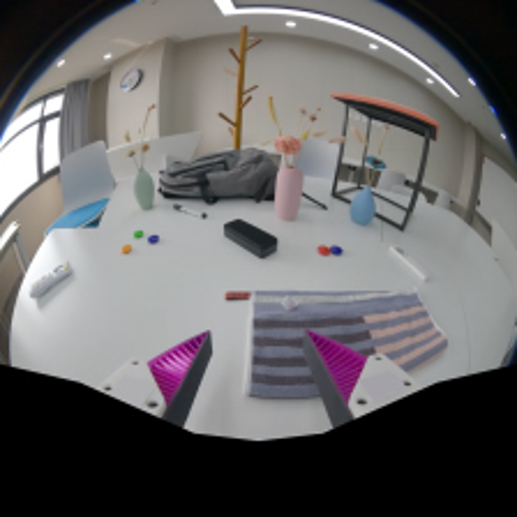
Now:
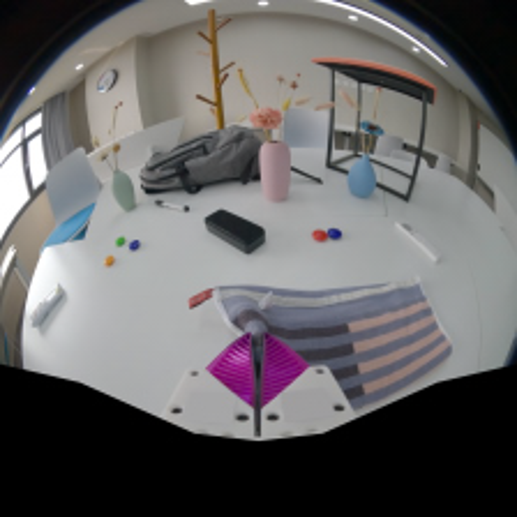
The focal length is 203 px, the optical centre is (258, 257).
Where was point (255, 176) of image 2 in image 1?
[267, 196]
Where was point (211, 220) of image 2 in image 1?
[229, 226]
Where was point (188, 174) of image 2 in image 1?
[208, 185]
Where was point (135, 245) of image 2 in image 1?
[153, 239]
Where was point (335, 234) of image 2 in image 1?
[337, 251]
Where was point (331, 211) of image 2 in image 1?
[333, 232]
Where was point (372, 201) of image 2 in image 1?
[370, 228]
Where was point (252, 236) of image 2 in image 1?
[267, 243]
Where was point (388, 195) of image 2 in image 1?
[386, 224]
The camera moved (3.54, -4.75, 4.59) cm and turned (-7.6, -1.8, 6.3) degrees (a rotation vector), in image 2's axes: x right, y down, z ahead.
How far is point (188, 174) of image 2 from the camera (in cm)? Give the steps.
Match in image 1: (208, 185)
Lens distortion: too large to triangulate
Depth ≈ 54.4 cm
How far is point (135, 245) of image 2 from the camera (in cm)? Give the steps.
Match in image 1: (153, 239)
Lens distortion: too large to triangulate
Depth ≈ 39.7 cm
